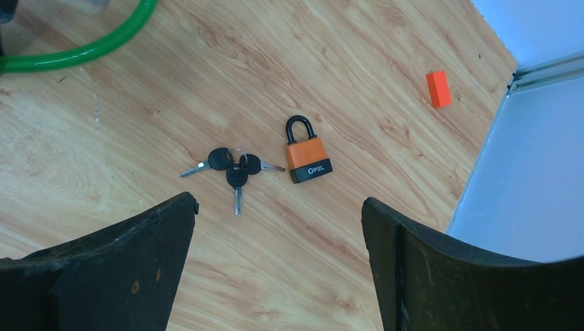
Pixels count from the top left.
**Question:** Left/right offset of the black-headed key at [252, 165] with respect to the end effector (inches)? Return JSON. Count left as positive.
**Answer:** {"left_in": 1.3}

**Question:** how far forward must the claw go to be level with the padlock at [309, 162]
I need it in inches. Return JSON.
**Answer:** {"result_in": 5.0}

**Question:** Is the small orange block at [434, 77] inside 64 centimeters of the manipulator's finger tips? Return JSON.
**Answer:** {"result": true}

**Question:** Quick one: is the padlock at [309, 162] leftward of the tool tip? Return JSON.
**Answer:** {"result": false}

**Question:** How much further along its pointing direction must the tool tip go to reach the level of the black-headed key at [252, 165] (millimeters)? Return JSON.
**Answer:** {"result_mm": 115}

